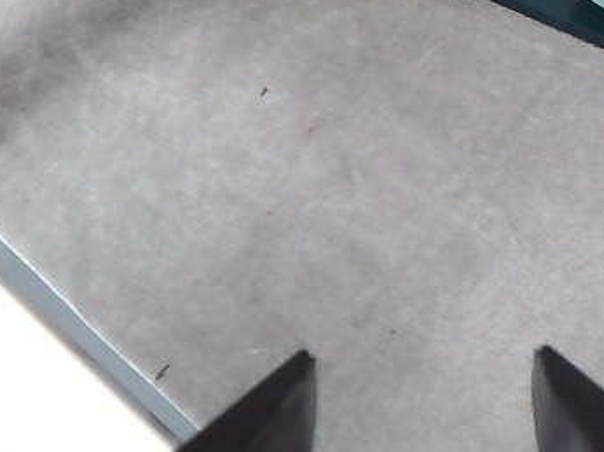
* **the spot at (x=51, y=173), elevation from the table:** 0.00 metres.
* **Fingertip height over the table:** 0.20 metres.
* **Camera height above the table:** 0.32 metres.
